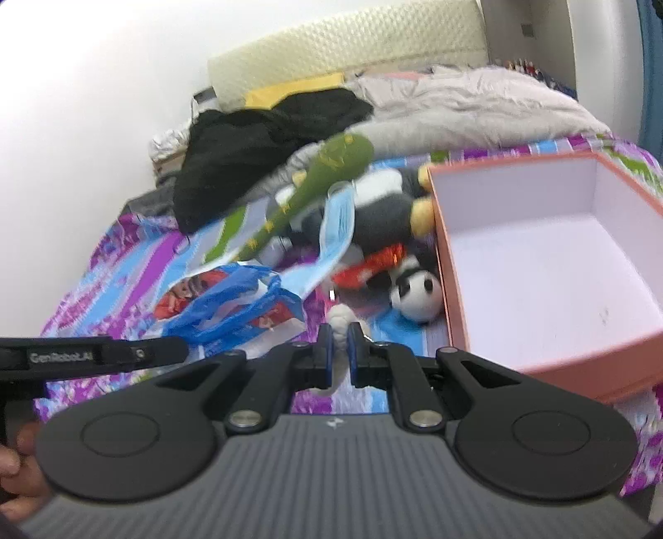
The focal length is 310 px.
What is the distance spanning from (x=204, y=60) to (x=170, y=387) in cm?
231.4

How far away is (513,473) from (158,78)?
244.0cm

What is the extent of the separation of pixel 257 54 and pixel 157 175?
102.9cm

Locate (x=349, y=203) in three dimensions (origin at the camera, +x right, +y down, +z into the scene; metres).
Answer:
(0.018, -0.073, 0.426)

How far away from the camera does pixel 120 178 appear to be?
1469 millimetres

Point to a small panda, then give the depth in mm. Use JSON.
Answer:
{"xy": [415, 295], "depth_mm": 334}

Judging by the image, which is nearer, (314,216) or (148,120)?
(314,216)

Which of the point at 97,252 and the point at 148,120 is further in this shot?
the point at 148,120

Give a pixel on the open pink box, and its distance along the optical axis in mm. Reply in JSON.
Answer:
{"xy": [551, 265], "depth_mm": 355}

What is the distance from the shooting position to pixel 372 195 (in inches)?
17.46

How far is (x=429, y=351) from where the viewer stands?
1.062 ft

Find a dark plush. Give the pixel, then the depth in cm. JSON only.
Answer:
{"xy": [372, 214], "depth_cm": 42.3}

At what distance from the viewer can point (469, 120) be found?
64.3 cm

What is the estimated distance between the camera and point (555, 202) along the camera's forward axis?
410 mm

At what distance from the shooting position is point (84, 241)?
1244 millimetres

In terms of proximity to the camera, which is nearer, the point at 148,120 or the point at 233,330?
the point at 233,330

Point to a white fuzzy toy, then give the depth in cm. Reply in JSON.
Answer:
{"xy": [340, 321], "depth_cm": 13.5}

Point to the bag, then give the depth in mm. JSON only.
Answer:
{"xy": [231, 305], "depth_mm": 212}

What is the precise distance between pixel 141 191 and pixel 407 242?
6.046ft

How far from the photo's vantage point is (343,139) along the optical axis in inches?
19.03

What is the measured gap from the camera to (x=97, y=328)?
512 mm

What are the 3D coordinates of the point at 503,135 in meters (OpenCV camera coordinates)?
(0.399, -0.289, 0.618)
